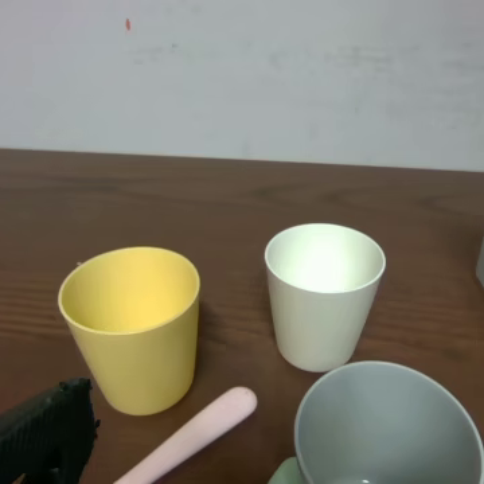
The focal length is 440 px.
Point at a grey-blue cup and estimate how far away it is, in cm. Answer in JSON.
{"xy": [385, 429], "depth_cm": 21.9}
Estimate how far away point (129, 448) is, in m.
0.253
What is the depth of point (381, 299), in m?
0.377
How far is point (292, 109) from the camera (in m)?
0.559
